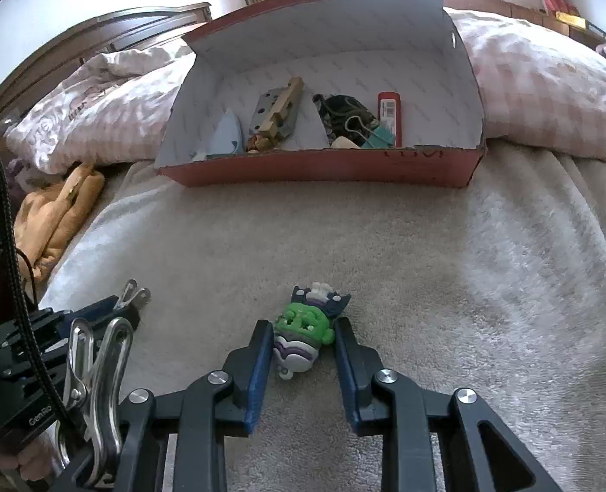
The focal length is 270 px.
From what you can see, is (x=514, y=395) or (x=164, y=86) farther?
(x=164, y=86)

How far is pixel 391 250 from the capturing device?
0.486ft

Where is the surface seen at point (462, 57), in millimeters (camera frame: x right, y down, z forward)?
(125, -151, 142)

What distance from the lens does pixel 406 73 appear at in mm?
203

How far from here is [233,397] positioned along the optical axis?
0.070 m

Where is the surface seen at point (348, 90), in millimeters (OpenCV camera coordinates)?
(43, -148, 219)

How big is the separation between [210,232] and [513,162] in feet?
0.860

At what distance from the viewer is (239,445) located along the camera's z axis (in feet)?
0.312

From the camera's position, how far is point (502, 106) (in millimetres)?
161

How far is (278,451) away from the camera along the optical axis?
9.1 centimetres

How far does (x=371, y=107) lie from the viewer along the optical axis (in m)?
0.207

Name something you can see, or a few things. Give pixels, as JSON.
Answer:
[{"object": "dark wooden headboard", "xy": [131, 25]}]

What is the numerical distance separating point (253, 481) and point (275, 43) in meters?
0.363

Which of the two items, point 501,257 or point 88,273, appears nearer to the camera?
point 501,257

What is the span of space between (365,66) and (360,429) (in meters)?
0.287

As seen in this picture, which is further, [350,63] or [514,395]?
[350,63]

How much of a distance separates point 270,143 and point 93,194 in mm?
353

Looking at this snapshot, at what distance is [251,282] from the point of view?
15.8cm
